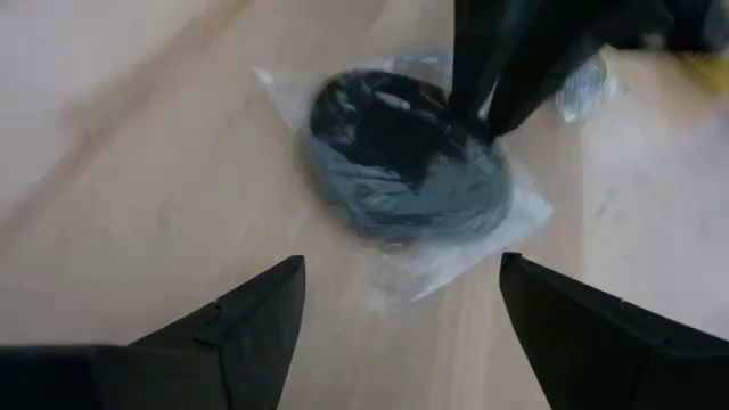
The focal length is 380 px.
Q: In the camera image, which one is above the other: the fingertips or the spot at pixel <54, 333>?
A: the fingertips
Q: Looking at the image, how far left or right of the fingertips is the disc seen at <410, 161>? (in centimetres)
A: 0.5 centimetres to the right
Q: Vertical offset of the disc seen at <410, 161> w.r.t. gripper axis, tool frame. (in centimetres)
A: 2.5 centimetres up
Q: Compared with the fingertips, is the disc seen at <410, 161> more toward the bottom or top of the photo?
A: top
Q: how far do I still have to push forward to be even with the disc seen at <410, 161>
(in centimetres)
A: 3.4 centimetres
